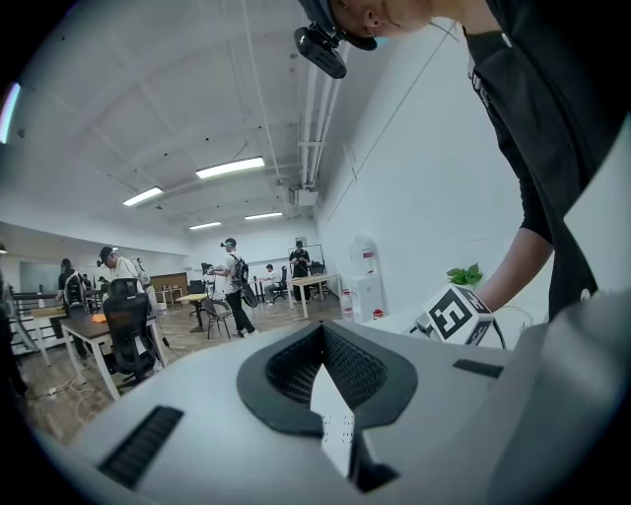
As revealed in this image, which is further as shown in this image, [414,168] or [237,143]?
[237,143]

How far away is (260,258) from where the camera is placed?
4883mm

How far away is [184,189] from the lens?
2940 mm

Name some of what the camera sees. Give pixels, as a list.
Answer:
- strip [335, 430]

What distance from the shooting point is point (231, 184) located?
135.11 inches

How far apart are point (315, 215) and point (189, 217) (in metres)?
4.440

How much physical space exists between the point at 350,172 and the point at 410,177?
46.30 inches

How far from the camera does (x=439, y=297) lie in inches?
6.72

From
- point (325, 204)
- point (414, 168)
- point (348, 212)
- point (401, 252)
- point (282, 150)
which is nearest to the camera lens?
point (414, 168)

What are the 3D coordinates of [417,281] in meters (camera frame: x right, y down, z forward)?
(0.828, 0.261, 1.080)

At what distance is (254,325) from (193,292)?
7.414ft

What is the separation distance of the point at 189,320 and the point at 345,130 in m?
5.360

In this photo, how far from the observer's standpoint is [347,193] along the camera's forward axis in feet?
7.357

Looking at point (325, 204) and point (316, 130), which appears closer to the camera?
point (316, 130)

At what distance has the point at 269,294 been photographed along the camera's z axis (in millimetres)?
4760

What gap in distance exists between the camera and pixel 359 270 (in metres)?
1.788

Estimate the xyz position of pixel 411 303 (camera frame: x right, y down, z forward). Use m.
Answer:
(0.853, 0.482, 1.172)

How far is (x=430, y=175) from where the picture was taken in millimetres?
779
